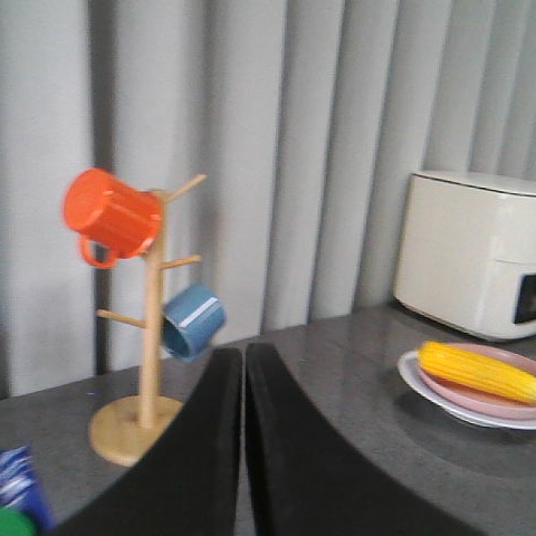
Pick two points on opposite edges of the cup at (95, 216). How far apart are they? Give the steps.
True size ≈ 8.9 cm
Edge pixels: (64, 201), (150, 243)
Size in pixels = √((150 - 64)² + (243 - 201)²) = 96 px
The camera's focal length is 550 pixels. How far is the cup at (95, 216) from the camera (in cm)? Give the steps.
Depth = focal length × true size / size in pixels = 550 × 8.9 / 96 = 51.0 cm
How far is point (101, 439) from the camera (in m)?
0.62
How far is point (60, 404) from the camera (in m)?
0.68
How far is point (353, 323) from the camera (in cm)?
104.2
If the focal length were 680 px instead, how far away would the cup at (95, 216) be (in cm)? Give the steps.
Depth = focal length × true size / size in pixels = 680 × 8.9 / 96 = 63.0 cm
